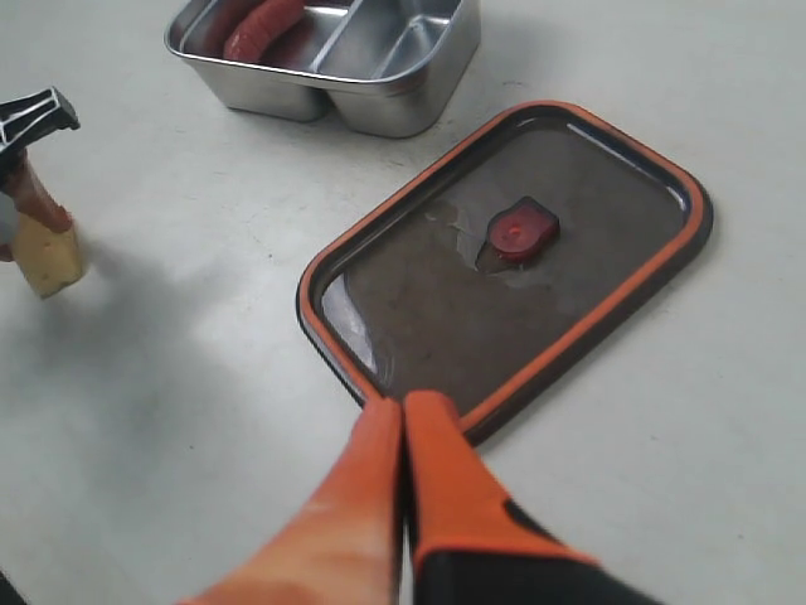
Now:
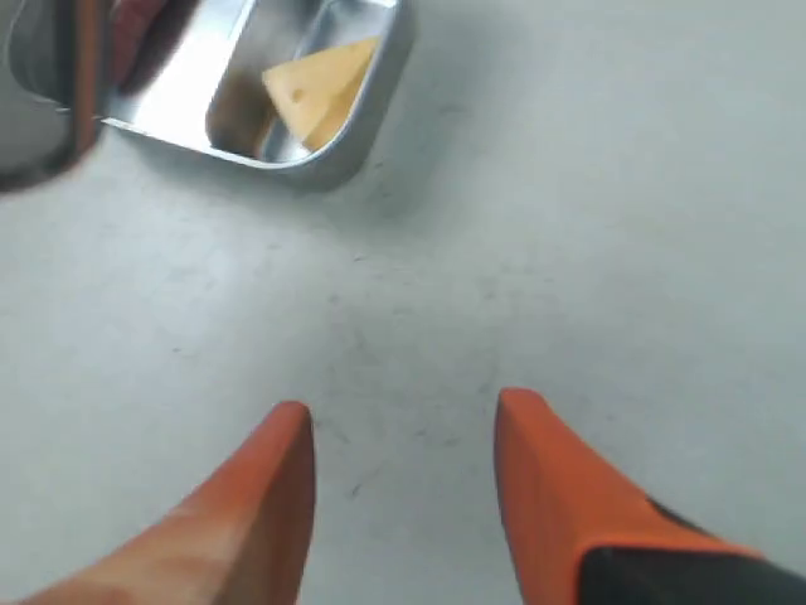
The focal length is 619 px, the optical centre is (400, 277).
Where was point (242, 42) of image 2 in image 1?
[353, 24]
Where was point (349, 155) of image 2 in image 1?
[430, 96]
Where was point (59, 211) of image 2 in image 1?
[182, 165]
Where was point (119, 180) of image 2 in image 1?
[235, 143]
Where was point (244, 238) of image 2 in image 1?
[335, 176]
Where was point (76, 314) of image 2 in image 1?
[184, 234]
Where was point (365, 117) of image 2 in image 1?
[446, 66]
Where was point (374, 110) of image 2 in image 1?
[451, 69]
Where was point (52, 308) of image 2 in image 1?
[164, 230]
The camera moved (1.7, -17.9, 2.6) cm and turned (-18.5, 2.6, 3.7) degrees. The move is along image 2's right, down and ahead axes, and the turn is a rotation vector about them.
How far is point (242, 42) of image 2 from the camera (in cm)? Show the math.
In image 1: (353, 24)
Lens distortion: small
Without the rotation = (353, 24) rotated by (18.5, -2.6, -3.7) degrees = (283, -253)
Disparity in y = -253 - 42 = -295 px
Pixels from centre = -253 - 277 = -530 px
Depth = (focal length * move down - pixels from centre * move ahead) / disparity = (619 * (-17.9) - (-530) * 2.6) / (-295) = (-11080.1 - (-1378)) / (-295) = -9702.1 / (-295) = 32.9 cm
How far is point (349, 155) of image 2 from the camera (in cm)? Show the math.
In image 1: (430, 96)
Lens distortion: small
Without the rotation = (430, 96) rotated by (18.5, -2.6, -3.7) degrees = (383, -154)
Disparity in y = -154 - 155 = -309 px
Pixels from centre = -154 - 277 = -431 px
Depth = (focal length * move down - pixels from centre * move ahead) / disparity = (619 * (-17.9) - (-431) * 2.6) / (-309) = (-11080.1 - (-1120.6)) / (-309) = -9959.5 / (-309) = 32.2 cm
